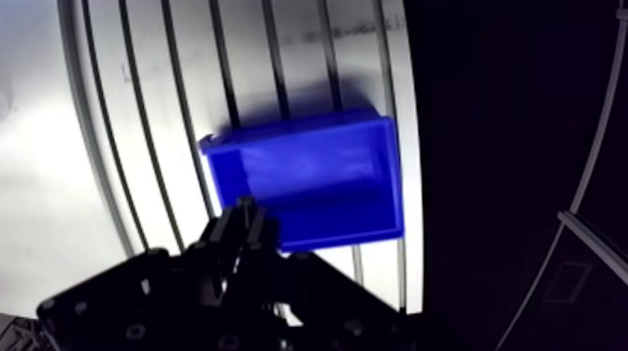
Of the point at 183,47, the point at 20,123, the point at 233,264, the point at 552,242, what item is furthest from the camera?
the point at 552,242

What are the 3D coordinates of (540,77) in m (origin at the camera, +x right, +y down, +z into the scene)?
(0.905, -0.426, 1.149)

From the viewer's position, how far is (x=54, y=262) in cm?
41.3

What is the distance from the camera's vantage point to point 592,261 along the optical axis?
56.74 inches

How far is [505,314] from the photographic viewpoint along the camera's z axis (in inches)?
62.69

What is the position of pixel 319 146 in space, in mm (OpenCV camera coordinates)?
(8, -38, 343)

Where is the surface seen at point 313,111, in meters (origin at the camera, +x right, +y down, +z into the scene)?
(0.003, -0.069, 0.333)

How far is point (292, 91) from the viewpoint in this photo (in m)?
0.33

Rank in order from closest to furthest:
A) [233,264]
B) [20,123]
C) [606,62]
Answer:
[233,264] < [20,123] < [606,62]

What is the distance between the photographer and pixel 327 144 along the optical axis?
34.3 cm

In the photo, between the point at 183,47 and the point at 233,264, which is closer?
the point at 233,264

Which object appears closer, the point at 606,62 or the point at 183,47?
the point at 183,47

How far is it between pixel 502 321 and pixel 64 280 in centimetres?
191.7

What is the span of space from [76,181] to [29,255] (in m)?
0.19

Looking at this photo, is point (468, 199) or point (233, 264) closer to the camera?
point (233, 264)

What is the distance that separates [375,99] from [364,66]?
0.106 feet

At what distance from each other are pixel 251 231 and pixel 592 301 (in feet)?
7.47

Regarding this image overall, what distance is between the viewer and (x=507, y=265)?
147.8cm

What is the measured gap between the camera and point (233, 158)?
338 mm

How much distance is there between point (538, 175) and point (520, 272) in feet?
1.66

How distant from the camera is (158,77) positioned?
1.069 feet

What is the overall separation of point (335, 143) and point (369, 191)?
0.193ft

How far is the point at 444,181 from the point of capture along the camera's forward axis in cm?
133.1
